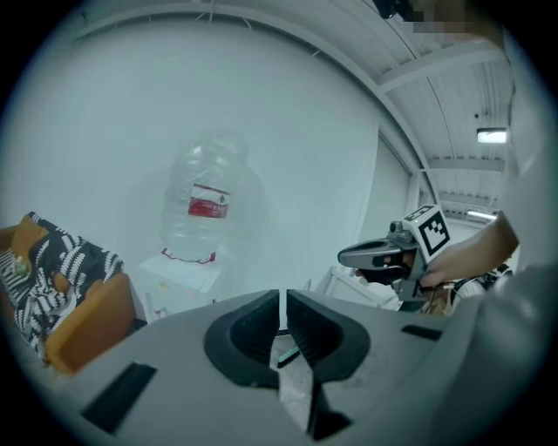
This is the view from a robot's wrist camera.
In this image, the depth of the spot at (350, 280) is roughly 95.4 cm.
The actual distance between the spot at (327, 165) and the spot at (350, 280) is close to 94.0 cm.
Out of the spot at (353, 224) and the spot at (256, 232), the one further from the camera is the spot at (353, 224).
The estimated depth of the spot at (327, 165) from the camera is 92.9 cm.
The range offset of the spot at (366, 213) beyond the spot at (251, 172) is 59.4 cm.
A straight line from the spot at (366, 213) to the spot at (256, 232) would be 125.6 cm long.
